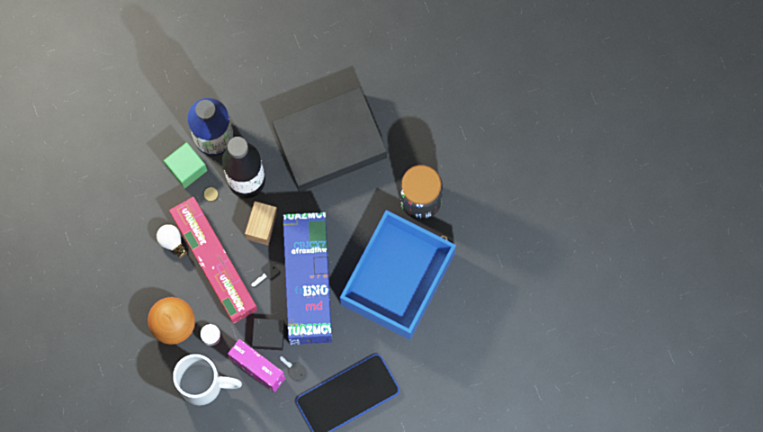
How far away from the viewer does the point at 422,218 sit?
3.970m

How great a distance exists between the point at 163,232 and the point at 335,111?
336mm

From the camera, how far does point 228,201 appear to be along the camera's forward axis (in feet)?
13.113

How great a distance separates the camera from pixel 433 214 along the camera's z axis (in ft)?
13.034

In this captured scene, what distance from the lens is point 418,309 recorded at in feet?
12.975

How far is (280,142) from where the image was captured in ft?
13.049

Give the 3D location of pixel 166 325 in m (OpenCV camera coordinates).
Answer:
(-0.336, 0.171, 3.888)

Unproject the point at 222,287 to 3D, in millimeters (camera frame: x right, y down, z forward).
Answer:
(-251, 113, 3928)

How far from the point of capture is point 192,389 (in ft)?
12.893

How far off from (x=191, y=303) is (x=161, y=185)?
0.199 m

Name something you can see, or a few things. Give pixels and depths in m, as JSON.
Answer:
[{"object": "phone", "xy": [348, 395], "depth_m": 3.921}, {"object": "box", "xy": [329, 139], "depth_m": 3.968}]

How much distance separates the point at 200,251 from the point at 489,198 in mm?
471

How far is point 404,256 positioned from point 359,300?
0.329 ft

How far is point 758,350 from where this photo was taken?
3940 mm

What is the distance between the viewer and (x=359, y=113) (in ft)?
13.047
